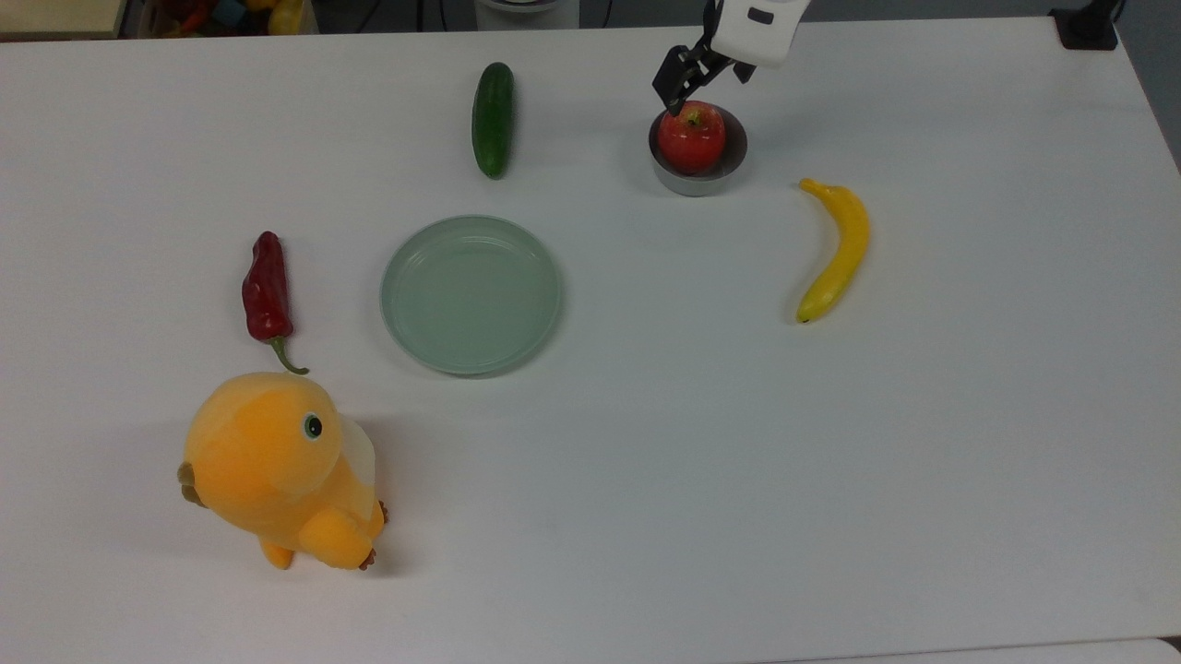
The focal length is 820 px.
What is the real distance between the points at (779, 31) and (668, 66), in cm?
13.8
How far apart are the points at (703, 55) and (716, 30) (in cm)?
10.3
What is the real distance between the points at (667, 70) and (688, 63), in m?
0.030
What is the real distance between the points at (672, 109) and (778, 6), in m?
0.201
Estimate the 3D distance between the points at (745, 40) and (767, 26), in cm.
2.2
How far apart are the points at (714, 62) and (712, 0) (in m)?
0.068
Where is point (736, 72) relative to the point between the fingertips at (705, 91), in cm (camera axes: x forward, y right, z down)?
1.0, 3.6, -2.4
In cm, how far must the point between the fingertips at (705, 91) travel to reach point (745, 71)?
4.8
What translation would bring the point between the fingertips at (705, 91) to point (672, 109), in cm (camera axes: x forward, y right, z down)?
-2.4, -3.8, 2.5
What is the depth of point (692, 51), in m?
0.781
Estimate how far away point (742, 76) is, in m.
0.894
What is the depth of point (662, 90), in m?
0.820
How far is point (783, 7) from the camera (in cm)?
68.1
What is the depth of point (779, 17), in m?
0.682
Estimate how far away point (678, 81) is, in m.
0.795
